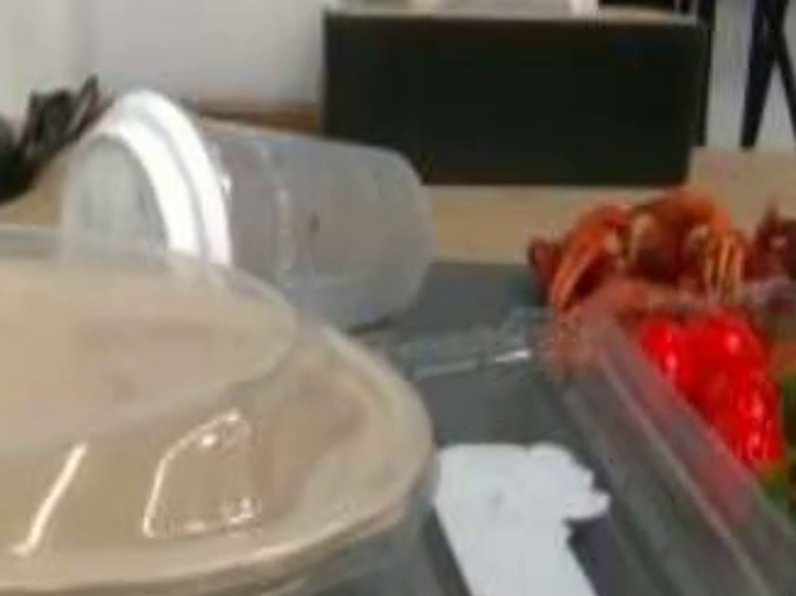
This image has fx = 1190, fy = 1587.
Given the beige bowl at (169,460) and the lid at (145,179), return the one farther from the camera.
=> lid
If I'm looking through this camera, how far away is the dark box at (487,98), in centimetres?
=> 71
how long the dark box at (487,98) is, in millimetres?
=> 226
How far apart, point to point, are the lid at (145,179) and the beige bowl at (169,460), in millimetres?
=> 171
